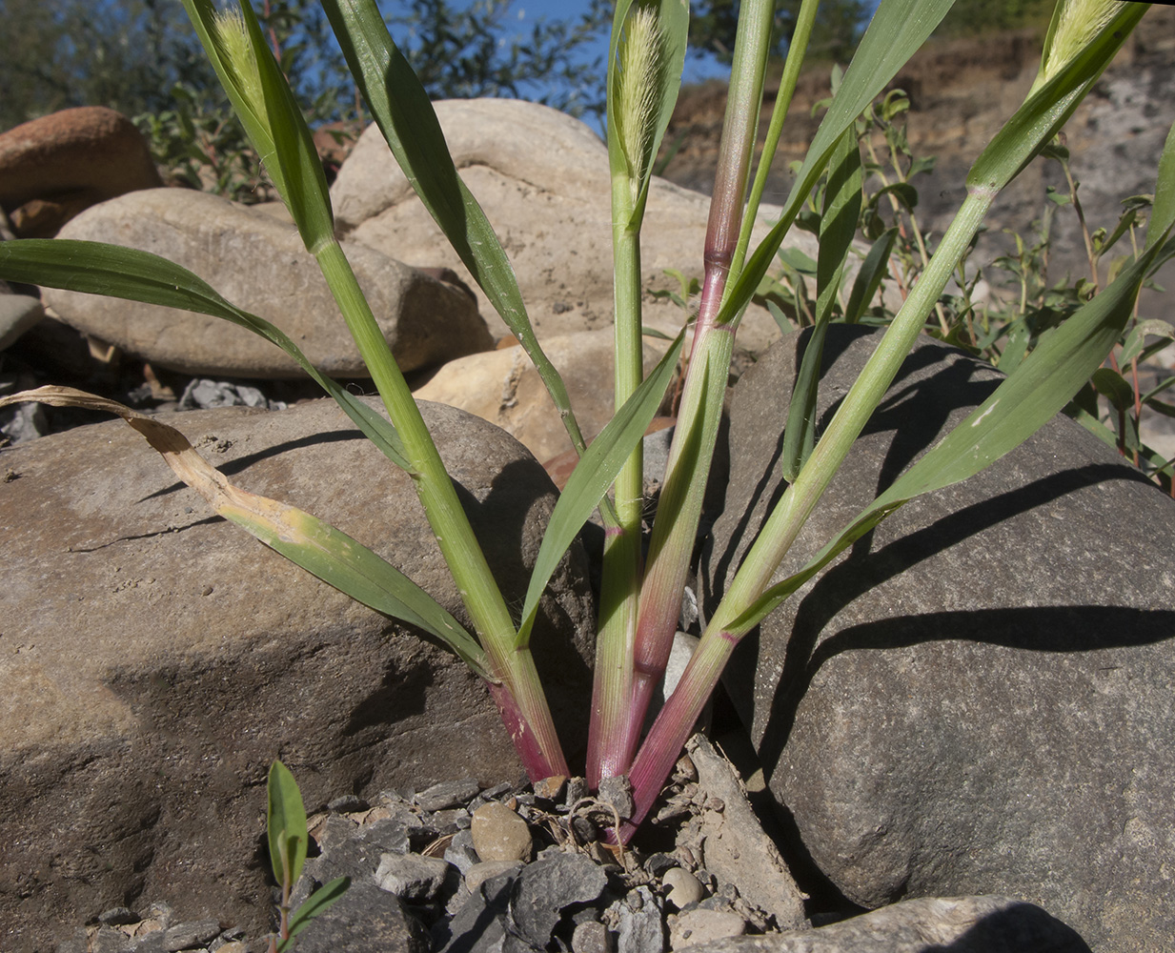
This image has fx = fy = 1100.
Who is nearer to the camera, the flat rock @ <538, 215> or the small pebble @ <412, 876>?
the small pebble
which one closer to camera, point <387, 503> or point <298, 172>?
point <298, 172>
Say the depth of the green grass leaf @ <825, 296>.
6.0in
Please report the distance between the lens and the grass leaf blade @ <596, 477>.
5.3in
